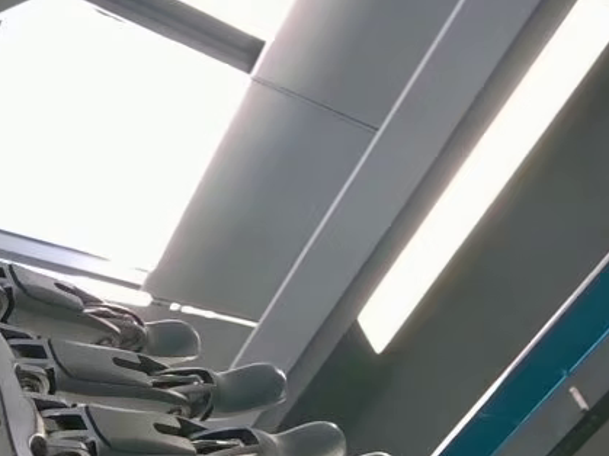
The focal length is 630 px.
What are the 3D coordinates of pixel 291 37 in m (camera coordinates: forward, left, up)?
(2.099, 0.047, 0.638)

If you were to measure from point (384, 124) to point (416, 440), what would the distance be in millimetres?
1178

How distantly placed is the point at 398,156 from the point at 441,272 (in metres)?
0.793

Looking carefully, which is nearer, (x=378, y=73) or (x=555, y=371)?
(x=555, y=371)

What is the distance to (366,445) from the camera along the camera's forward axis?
2.521 m

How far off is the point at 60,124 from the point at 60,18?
35.9 centimetres

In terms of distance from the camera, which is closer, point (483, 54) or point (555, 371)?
point (555, 371)

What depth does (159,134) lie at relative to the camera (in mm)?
2267

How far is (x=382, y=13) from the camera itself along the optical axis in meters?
2.145

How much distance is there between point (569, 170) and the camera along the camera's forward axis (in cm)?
203.8

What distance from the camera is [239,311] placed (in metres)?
2.551

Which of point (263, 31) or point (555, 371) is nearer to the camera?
point (555, 371)

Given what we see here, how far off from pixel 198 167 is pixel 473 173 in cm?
111.4

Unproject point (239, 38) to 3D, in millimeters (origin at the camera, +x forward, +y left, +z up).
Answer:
(2177, 231, 661)

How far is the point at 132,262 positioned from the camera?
8.066 feet

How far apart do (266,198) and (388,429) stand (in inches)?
40.11

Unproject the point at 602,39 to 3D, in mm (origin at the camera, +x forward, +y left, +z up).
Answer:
(1376, -632, 401)

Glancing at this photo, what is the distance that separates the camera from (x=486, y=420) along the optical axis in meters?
1.356

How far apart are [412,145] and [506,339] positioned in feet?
2.546

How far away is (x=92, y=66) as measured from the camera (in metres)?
2.088

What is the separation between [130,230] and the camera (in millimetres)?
2394
